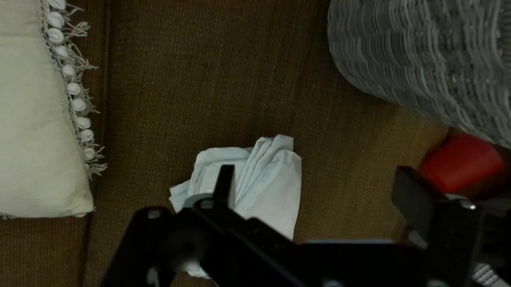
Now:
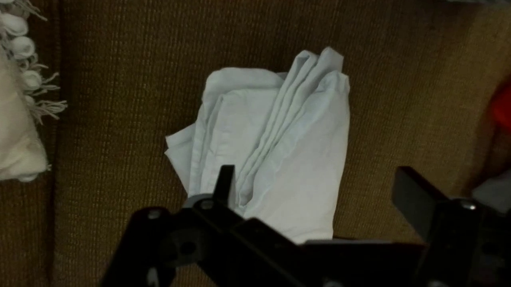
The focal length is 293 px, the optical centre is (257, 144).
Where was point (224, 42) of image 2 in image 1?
[213, 124]
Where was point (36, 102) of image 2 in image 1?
[89, 165]
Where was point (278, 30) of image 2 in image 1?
[251, 117]
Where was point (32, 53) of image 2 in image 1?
[91, 138]
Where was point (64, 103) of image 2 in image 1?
[105, 165]
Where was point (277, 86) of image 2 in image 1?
[245, 158]
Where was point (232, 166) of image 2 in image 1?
on the gripper
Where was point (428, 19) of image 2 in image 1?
[361, 107]
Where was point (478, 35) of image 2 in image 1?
[403, 117]
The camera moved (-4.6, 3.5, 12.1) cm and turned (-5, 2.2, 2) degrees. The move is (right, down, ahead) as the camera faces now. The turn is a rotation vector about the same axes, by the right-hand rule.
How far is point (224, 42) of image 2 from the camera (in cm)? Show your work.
In image 1: (213, 124)
Lens distortion: small
Corrected for the turn = (213, 124) rotated by (5, -2.2, -2) degrees = (200, 100)
Disparity in y = 100 - 42 = 58 px
Pixels from centre = 100 - 144 = -44 px
Depth = (focal length * move down - pixels from centre * move ahead) / disparity = (293 * 3.5 - (-44) * 12.1) / 58 = (1025.5 - (-532.4)) / 58 = 1557.9 / 58 = 26.9 cm
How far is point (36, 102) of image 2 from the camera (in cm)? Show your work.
In image 1: (89, 165)
Lens distortion: small
Corrected for the turn = (89, 165) rotated by (5, -2.2, -2) degrees = (75, 146)
Disparity in y = 146 - 102 = 44 px
Pixels from centre = 146 - 144 = 2 px
Depth = (focal length * move down - pixels from centre * move ahead) / disparity = (293 * 3.5 - 2 * 12.1) / 44 = (1025.5 - 24.2) / 44 = 1001.3 / 44 = 22.8 cm
